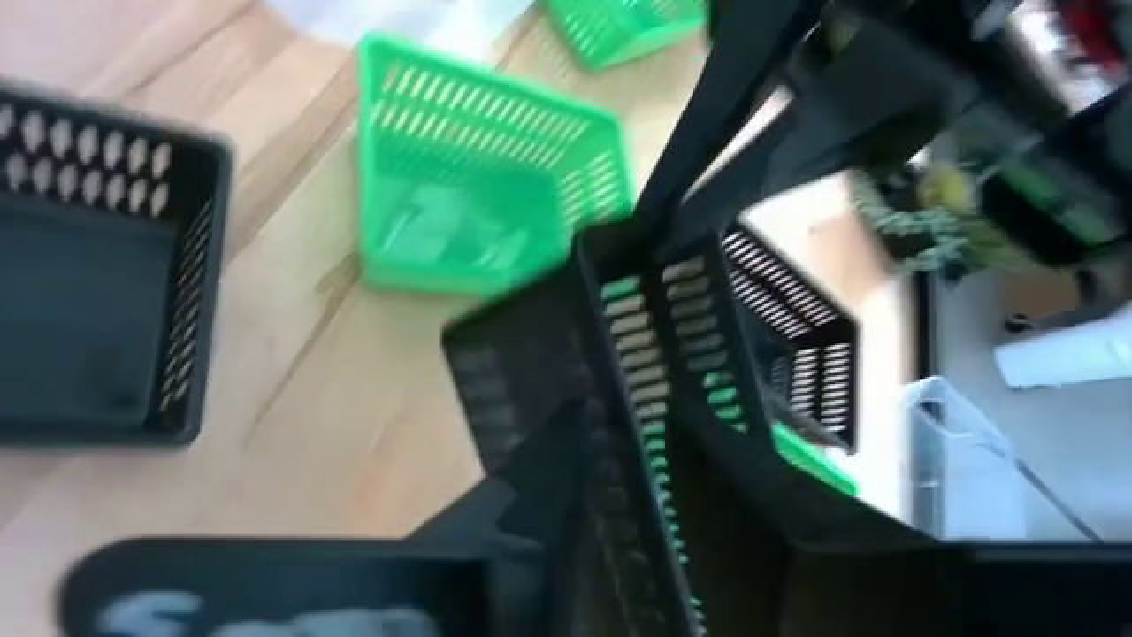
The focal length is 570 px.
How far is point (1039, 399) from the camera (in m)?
3.008
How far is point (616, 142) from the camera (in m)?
0.330
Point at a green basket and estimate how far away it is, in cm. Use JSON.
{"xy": [492, 165], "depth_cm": 34.4}
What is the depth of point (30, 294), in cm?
20.6
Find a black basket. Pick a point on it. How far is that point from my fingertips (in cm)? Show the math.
Where the fingertips would meet: at (624, 419), depth ≈ 10.9 cm
Black basket: at (115, 183), depth ≈ 21.2 cm
Forward = object depth − fingertip depth = 21.2 − 10.9 = 10.3 cm
Right of the fingertips ≈ -18.0 cm
Down from the fingertips ≈ -7.0 cm
Total distance = √(forward² + right² + down²) = √(10.3² + (-18.0)² + (-7.0)²) = 21.9 cm
